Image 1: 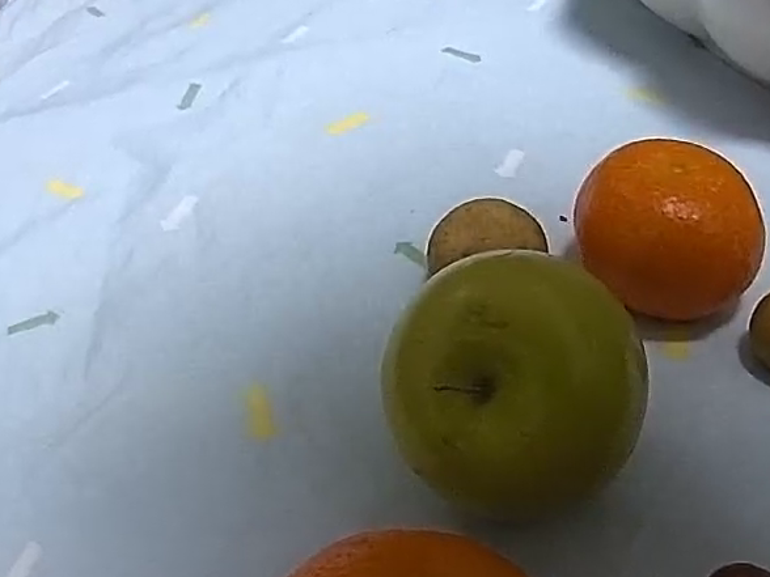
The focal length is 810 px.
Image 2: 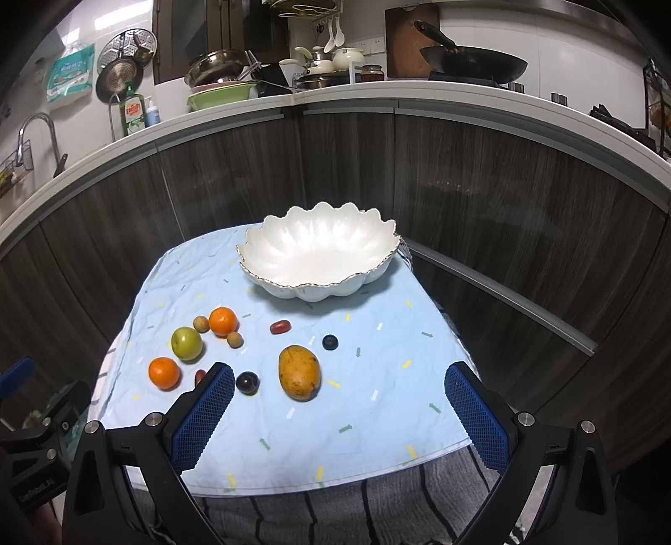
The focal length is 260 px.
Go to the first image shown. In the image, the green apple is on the right.
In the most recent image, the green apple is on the left.
